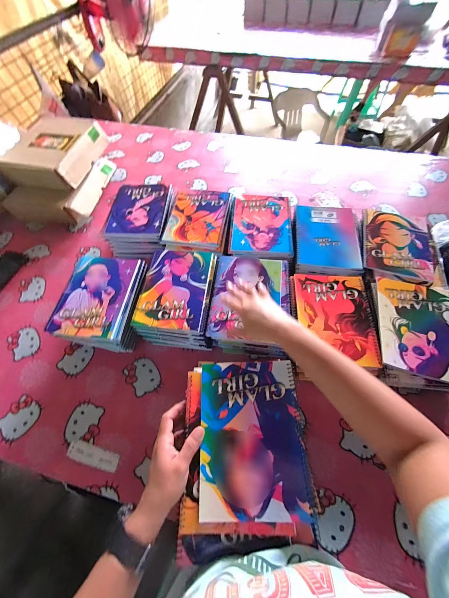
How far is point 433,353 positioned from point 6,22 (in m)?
2.262

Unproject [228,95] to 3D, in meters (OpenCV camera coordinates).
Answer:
(0.028, -1.619, 1.790)

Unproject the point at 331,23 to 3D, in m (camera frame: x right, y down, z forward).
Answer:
(0.717, -1.844, 1.504)

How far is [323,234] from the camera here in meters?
0.568

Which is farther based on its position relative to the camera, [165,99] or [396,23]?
[165,99]

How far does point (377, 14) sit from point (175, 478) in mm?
2516

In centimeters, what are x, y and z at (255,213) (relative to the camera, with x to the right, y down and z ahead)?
(8.4, -22.9, 60.0)

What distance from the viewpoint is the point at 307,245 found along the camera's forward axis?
546mm

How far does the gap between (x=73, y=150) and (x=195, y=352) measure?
2.351ft

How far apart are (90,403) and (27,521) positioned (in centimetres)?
115.1

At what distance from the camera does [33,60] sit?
1021 millimetres

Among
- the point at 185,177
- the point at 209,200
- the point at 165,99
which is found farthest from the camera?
the point at 165,99

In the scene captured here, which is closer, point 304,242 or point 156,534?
point 156,534

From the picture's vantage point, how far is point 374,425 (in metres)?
0.291

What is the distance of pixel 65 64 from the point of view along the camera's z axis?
45.22 inches

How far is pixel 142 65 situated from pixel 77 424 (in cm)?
226.3

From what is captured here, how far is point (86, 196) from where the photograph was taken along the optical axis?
0.721 meters

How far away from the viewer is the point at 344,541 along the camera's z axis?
0.375 m

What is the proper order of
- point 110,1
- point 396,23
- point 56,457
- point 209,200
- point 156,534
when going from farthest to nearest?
point 396,23
point 110,1
point 209,200
point 56,457
point 156,534

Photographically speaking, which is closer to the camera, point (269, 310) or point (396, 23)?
point (269, 310)

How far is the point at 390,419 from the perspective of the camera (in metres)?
0.276

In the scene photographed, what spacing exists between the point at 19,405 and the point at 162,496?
1.399ft

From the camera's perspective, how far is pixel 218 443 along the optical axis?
0.327m
